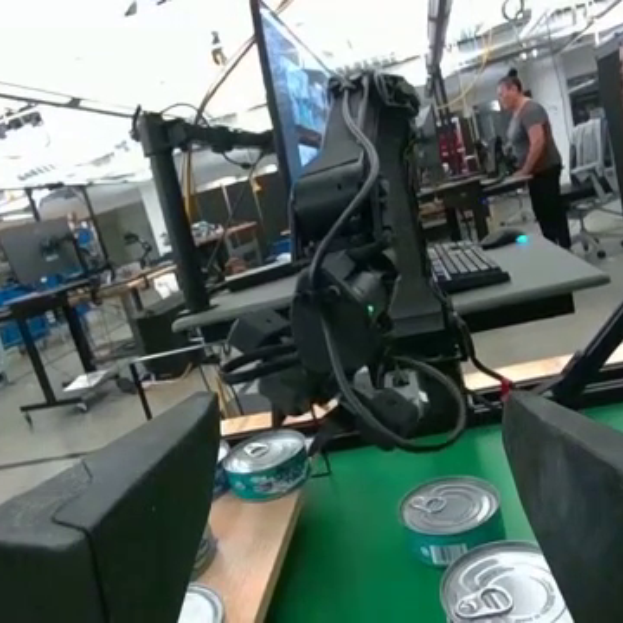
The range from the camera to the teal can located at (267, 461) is 55.1cm.
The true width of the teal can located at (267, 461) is 8.0cm.
